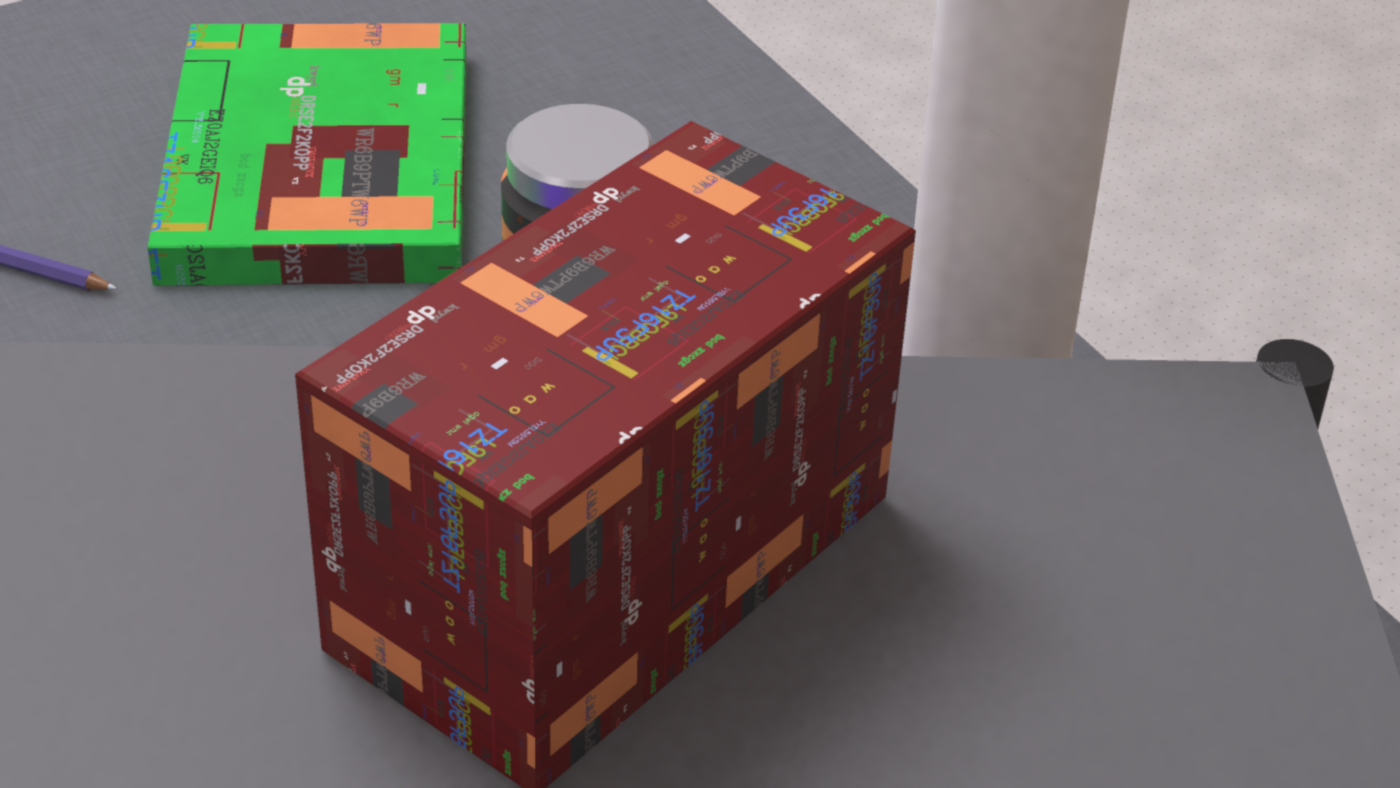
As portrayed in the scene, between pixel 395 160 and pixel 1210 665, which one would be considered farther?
pixel 395 160

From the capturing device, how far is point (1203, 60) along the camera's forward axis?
2.518m

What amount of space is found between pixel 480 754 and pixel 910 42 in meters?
2.103

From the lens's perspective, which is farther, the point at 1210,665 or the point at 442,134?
the point at 442,134

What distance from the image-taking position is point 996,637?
20.57 inches

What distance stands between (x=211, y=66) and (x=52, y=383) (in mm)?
604

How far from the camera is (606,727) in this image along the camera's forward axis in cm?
49.4

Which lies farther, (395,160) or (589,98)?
(589,98)

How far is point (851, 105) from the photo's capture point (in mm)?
2428

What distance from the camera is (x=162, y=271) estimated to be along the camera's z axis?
105.2cm

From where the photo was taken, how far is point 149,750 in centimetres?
48.9

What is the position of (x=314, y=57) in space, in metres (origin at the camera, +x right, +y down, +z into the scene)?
(-0.188, -0.164, 1.166)

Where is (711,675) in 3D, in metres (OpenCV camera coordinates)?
(0.002, 0.060, 0.511)

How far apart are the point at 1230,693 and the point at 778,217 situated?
141 millimetres

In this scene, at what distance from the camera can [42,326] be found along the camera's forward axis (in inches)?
40.66

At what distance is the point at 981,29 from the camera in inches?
24.66

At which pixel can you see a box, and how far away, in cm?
[602,445], 44.8 cm

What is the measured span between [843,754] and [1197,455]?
132mm
